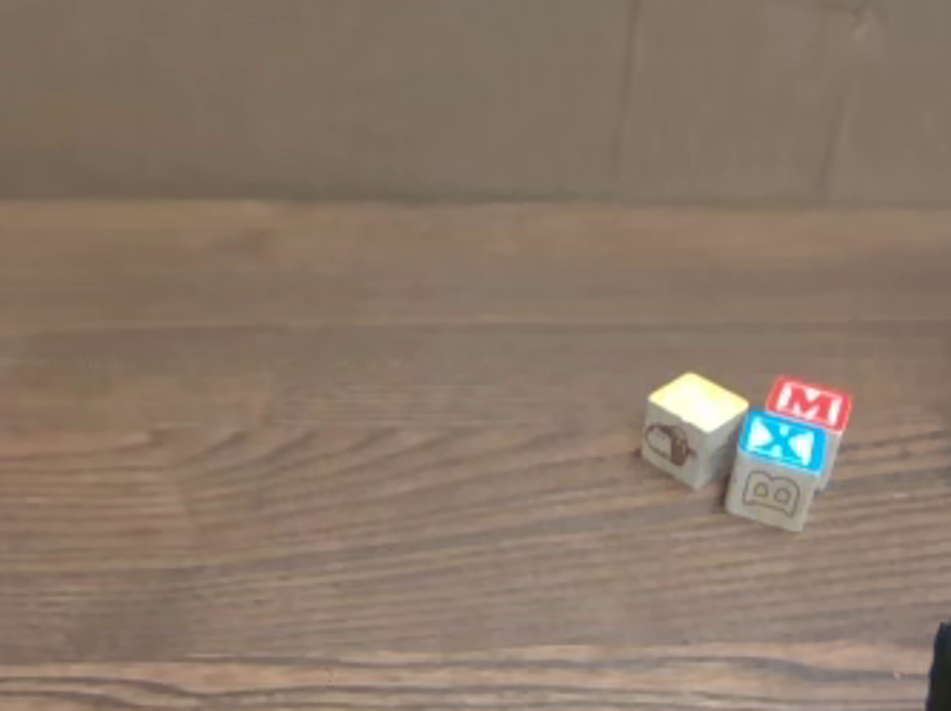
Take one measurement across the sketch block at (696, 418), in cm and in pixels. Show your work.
Physical size ≈ 3.9 cm
Edge pixels: (670, 472), (713, 385)
Size in the image = √((713 - 670)² + (472 - 385)²) = 97 px
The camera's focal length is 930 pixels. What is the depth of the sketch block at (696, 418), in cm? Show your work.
Depth = focal length × physical size / size in the image = 930 × 3.9 / 97 = 37.4 cm
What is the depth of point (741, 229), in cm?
59.1
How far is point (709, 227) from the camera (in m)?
0.594
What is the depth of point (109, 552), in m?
0.335
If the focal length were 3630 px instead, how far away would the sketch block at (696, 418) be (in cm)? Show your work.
Depth = focal length × physical size / size in the image = 3630 × 3.9 / 97 = 145.9 cm
